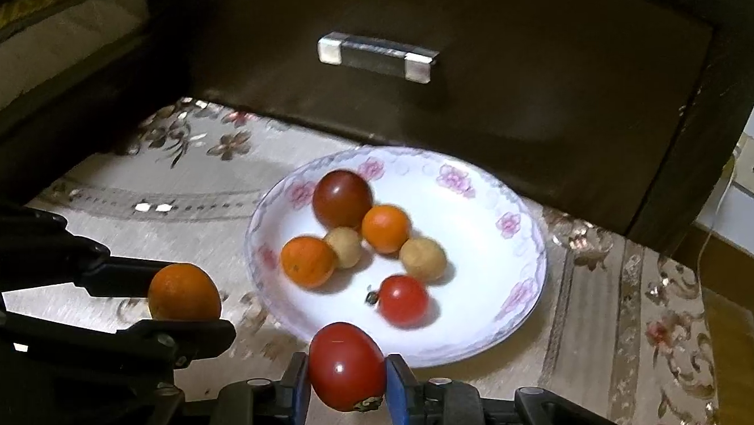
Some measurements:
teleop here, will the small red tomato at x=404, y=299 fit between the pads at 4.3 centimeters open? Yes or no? Yes.
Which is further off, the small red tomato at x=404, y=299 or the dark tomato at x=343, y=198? The dark tomato is farther.
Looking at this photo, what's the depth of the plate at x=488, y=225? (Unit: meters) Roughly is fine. Roughly 0.27 meters from the viewpoint.
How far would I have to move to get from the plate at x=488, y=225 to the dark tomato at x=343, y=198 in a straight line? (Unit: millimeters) The distance is about 99 millimeters.
